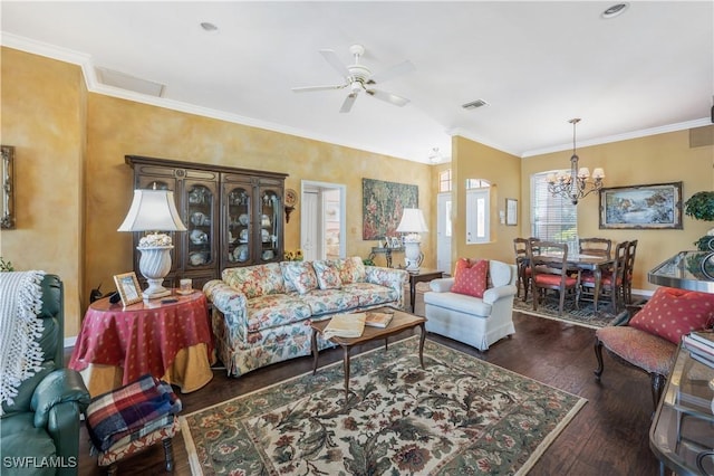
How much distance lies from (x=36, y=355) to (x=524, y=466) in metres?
2.51

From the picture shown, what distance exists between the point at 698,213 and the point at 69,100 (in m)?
7.18

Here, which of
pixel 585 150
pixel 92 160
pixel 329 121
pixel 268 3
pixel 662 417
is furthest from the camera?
pixel 585 150

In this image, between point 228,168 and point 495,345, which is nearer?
point 495,345

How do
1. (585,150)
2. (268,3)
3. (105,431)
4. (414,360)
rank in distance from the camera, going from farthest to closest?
(585,150)
(414,360)
(268,3)
(105,431)

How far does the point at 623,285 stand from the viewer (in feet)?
15.4

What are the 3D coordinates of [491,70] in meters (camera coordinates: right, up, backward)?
(1.47, 1.82, -3.31)

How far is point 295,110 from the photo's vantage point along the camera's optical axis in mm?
4426

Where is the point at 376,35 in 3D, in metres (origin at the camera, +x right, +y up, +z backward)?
(0.17, 1.79, -2.68)

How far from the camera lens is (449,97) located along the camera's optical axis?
3.99m

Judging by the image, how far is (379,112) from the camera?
4500mm

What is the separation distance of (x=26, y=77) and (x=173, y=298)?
2.70 meters

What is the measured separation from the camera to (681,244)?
5121mm

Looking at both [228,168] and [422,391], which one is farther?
[228,168]

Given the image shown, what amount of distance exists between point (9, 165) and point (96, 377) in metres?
2.30

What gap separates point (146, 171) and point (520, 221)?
7.08 metres

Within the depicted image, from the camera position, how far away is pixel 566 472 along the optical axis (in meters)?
1.59

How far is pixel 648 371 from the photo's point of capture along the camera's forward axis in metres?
1.94

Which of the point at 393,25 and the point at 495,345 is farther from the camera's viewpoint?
the point at 495,345

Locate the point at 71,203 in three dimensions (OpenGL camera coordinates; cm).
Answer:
(-293, 35, -311)

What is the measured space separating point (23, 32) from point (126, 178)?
5.07ft

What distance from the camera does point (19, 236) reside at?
9.54 feet

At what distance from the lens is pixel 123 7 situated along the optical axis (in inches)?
93.1
